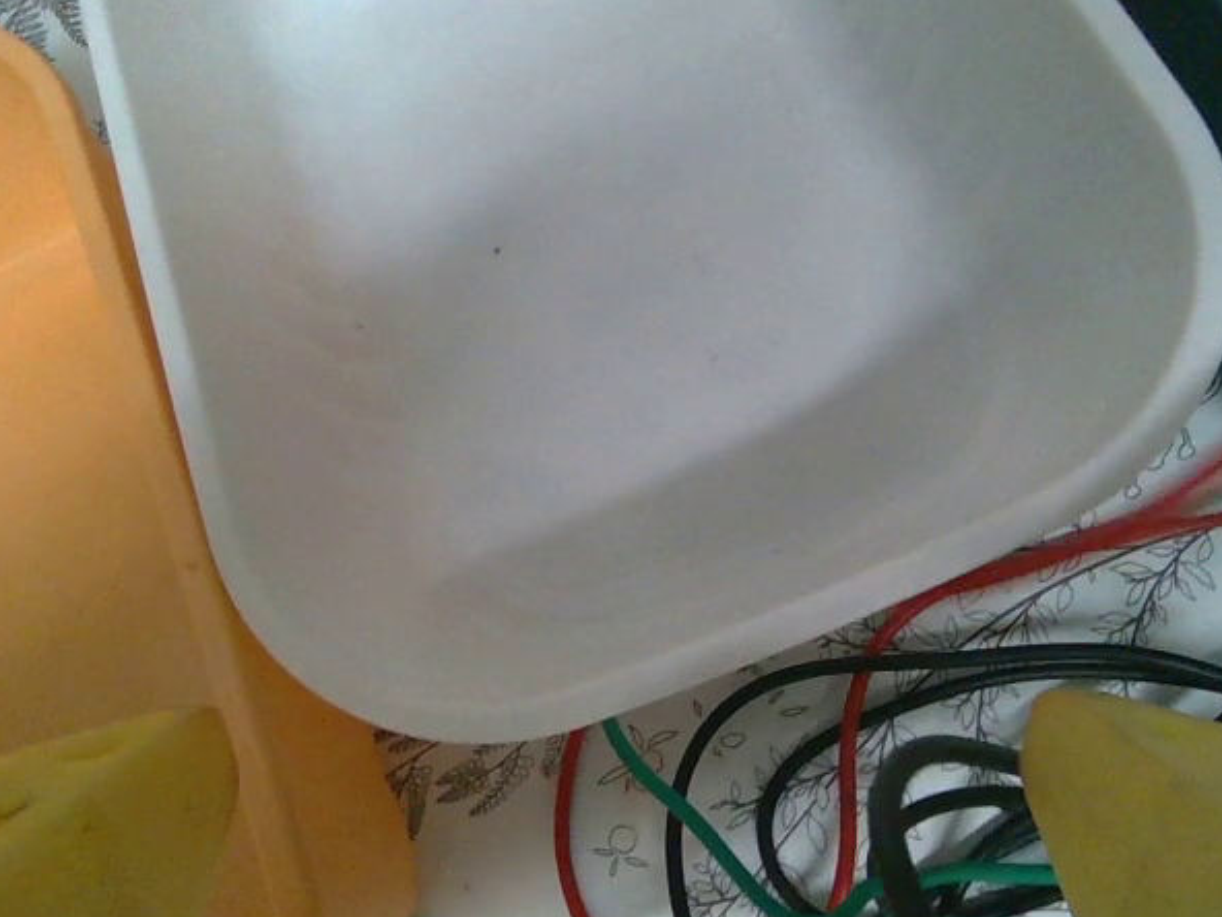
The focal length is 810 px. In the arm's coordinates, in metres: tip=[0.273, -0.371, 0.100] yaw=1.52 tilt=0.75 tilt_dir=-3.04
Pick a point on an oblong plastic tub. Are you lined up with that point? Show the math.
Oblong plastic tub: at (87, 610)
Spot straight below the gripper: (679, 714)
Error right in the picture: about -0.147 m
Error up in the picture: about 0.027 m
Picture right, in the arm's axes = (cos(yaw), sin(yaw)) = (cos(1.52), sin(1.52)) = (0.051, 0.999)
Picture up, in the arm's axes = (-sin(yaw), cos(yaw)) = (-0.999, 0.051)
Move = error right * picture right + error up * picture up = -0.147 * (0.051, 0.999) + 0.027 * (-0.999, 0.051) = (-0.034, -0.145) m
New position = tip + move = (0.273, -0.371) + (-0.034, -0.145) = (0.239, -0.516) m
Length of the move = sqrt((-0.034)^2 + (-0.145)^2) = 0.149 m
Lined up (within 0.02 m)? 0.149 >= 0.02, so no
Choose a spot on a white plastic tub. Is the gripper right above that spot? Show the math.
White plastic tub: at (636, 310)
Spot straight below the gripper: (679, 714)
Error right in the picture: about -0.007 m
Error up in the picture: about 0.092 m
Picture right, in the arm's axes = (cos(yaw), sin(yaw)) = (cos(1.52), sin(1.52)) = (0.051, 0.999)
Picture up, in the arm's axes = (-sin(yaw), cos(yaw)) = (-0.999, 0.051)
Move = error right * picture right + error up * picture up = -0.007 * (0.051, 0.999) + 0.092 * (-0.999, 0.051) = (-0.092, -0.002) m
New position = tip + move = (0.273, -0.371) + (-0.092, -0.002) = (0.181, -0.373) m
Length of the move = sqrt((-0.092)^2 + (-0.002)^2) = 0.092 m
Lined up (within 0.02 m)? 0.092 >= 0.02, so no
